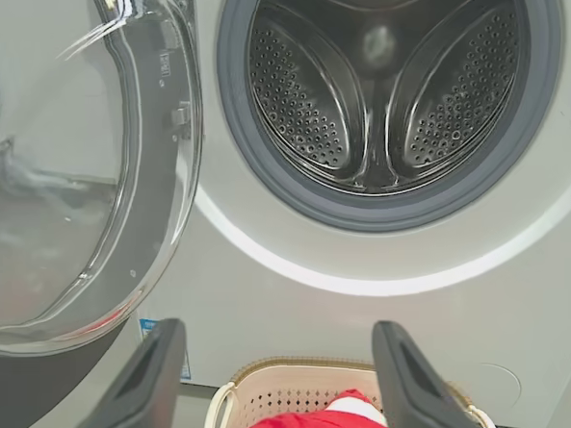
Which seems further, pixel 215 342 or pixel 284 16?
pixel 284 16

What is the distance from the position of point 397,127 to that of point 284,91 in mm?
200

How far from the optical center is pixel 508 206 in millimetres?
499

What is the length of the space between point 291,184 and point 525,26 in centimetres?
26.2

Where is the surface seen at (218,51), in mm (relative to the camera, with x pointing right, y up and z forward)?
(-66, 158, 494)

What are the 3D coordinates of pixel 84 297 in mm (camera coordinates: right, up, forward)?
(-141, -59, 325)

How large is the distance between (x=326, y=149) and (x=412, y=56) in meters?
0.20

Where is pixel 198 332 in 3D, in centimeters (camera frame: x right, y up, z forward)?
(-11.5, -15.8, 61.0)

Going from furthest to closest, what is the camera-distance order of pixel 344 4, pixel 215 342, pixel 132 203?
pixel 344 4 > pixel 215 342 > pixel 132 203

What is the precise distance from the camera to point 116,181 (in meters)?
0.37

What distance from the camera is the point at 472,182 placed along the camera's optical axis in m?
0.49

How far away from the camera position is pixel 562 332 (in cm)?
53.1

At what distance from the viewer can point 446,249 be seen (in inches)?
20.72

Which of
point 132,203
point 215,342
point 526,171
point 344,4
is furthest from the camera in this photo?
point 344,4

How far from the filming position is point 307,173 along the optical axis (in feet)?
1.78

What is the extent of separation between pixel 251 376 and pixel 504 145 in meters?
0.36

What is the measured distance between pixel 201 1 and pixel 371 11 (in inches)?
14.45

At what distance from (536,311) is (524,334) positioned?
0.03 metres

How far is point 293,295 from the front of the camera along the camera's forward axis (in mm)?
564

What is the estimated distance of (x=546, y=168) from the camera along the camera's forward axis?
48.0cm

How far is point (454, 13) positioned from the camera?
2.287ft

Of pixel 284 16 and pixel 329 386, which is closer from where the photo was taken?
pixel 329 386
